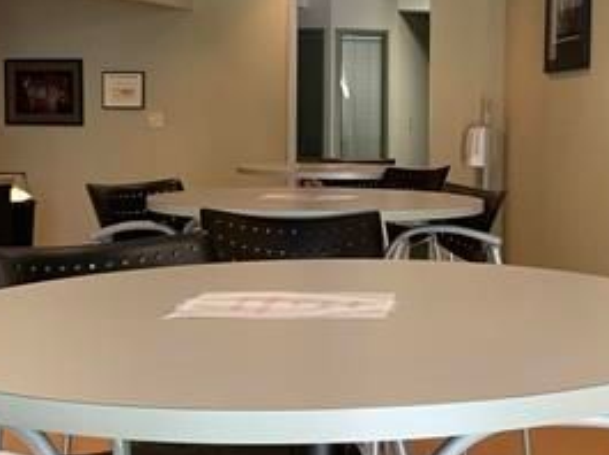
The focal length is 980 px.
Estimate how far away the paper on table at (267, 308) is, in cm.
151.3
